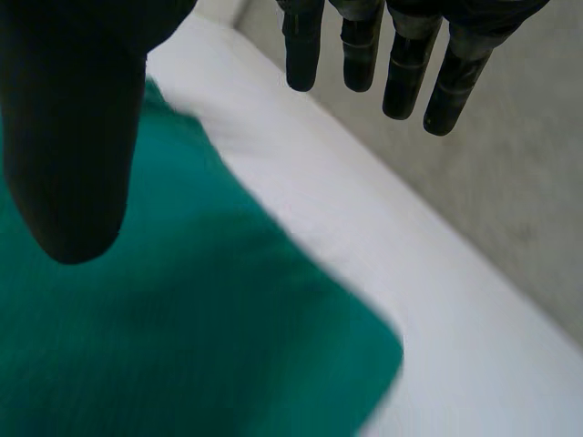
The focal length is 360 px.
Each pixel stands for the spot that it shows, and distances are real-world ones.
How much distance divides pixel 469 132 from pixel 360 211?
275 millimetres

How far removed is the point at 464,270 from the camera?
0.504 metres

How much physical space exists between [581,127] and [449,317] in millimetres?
351

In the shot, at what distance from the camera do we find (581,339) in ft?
1.689

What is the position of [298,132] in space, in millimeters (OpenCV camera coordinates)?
(16, -129, 560)

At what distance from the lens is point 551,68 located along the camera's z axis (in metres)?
0.513

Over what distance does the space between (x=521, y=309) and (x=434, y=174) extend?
249mm

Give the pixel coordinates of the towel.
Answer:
(183, 346)

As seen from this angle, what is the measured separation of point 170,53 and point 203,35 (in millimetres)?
205

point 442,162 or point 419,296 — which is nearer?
point 419,296

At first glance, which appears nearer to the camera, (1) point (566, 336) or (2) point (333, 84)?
(1) point (566, 336)

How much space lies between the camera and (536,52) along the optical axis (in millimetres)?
523

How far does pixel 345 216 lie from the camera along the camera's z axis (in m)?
0.431

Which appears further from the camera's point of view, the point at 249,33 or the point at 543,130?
the point at 249,33

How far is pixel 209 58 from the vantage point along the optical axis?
592 mm

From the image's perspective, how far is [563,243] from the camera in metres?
0.520

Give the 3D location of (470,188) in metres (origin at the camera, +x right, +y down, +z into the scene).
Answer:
(0.302, -0.046, 0.592)

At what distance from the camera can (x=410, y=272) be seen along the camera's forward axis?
0.412 m
